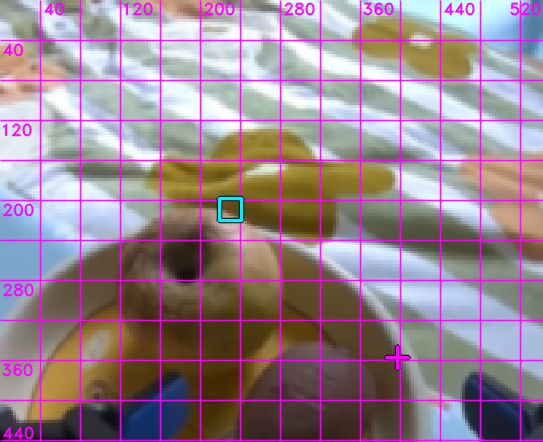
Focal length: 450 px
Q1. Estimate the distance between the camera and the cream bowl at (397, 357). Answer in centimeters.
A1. 18.5

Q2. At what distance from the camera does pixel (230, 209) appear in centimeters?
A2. 53.4

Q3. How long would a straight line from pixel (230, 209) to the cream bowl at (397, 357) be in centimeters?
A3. 37.1

